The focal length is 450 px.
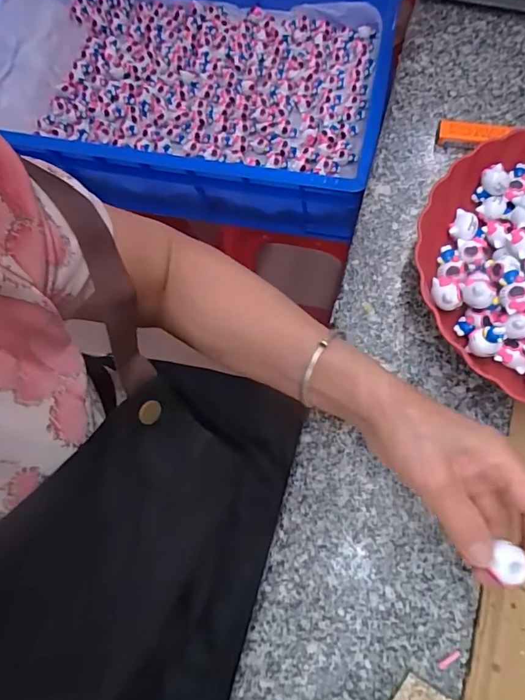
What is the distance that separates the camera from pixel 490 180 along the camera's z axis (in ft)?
1.17

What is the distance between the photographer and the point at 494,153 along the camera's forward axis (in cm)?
35.4

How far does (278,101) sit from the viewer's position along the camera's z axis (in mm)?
688

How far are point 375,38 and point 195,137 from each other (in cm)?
33.9

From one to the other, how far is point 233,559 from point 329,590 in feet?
0.50

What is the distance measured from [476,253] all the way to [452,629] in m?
0.28

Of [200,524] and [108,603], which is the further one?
[200,524]

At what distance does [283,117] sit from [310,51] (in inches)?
5.65

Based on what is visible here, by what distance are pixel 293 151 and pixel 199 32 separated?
30.3 centimetres

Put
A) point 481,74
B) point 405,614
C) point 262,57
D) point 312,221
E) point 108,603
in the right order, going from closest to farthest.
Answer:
point 108,603 < point 405,614 < point 481,74 < point 312,221 < point 262,57

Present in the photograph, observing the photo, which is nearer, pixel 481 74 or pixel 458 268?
pixel 458 268

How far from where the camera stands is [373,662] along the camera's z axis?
1.047 ft

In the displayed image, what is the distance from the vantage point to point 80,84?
0.77m

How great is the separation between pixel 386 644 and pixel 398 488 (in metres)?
0.10

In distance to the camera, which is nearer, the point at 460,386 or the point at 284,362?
the point at 284,362

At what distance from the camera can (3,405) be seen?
0.24m

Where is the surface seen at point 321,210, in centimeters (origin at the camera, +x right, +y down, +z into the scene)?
(8.5, -19.5, 60.8)

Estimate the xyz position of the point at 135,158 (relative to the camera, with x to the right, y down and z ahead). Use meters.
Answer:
(-0.156, -0.250, 0.600)

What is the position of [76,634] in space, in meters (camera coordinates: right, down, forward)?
(-0.094, 0.148, 0.268)

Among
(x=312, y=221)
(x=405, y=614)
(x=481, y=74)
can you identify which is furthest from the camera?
(x=312, y=221)

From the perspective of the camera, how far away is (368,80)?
0.68 meters

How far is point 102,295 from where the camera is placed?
11.05 inches

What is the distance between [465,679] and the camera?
302 millimetres
